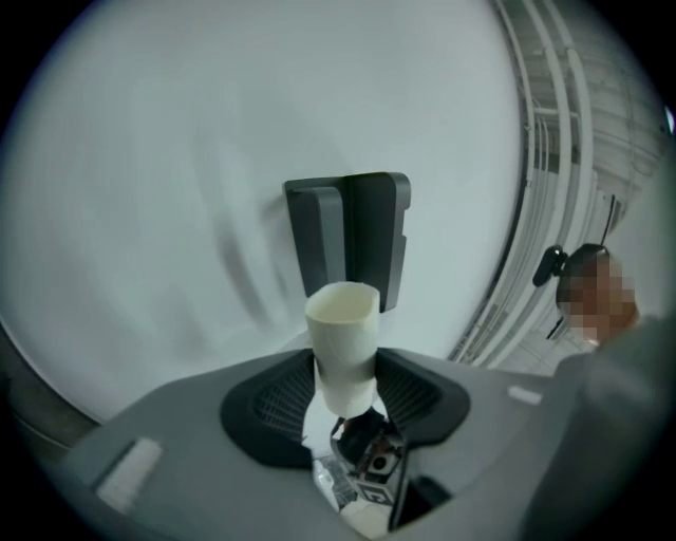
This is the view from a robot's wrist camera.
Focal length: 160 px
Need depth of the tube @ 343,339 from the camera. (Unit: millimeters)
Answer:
About 76 mm
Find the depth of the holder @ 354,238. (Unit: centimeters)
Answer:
About 20.4 cm
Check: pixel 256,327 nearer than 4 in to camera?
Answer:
No
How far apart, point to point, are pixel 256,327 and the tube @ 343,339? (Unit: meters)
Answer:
About 0.183 m
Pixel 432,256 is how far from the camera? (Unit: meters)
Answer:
About 0.316 m
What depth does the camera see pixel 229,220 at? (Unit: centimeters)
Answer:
About 13.9 cm
